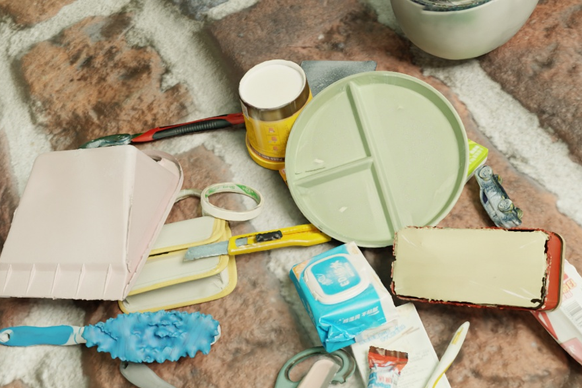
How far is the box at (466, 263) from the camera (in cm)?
65.0
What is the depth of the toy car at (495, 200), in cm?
75.3
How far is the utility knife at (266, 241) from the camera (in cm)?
76.1
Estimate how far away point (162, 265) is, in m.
0.779
